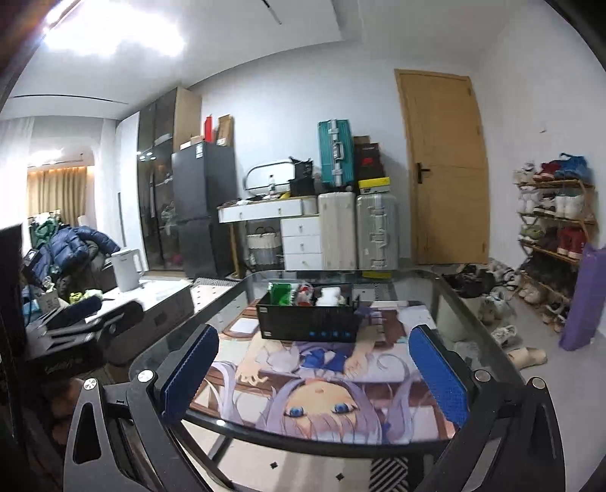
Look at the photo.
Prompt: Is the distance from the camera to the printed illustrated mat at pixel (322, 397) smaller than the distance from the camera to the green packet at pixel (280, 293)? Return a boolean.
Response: True

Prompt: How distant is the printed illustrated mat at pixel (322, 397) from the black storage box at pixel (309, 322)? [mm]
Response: The distance separating the black storage box at pixel (309, 322) and the printed illustrated mat at pixel (322, 397) is roughly 149 millimeters.

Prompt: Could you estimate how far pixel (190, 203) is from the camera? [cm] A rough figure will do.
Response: Pixel (190, 203) lies at roughly 210 centimeters from the camera.

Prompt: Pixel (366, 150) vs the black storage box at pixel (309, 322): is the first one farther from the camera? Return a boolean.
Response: True

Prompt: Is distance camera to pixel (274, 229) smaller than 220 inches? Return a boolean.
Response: True

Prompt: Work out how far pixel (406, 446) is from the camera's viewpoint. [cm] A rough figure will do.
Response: The z-distance from the camera to pixel (406, 446) is 18 centimeters.

